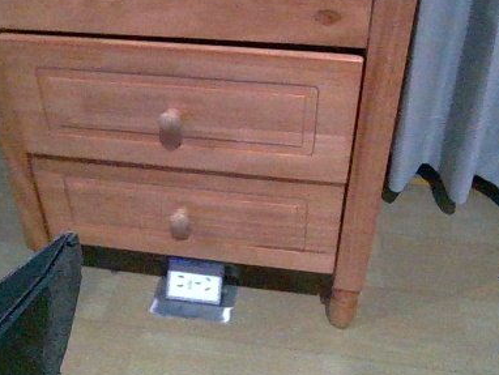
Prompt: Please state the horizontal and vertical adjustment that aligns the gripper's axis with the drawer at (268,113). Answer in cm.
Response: right by 1.2, down by 18.1

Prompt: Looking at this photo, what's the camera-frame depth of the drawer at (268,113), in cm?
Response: 54.0

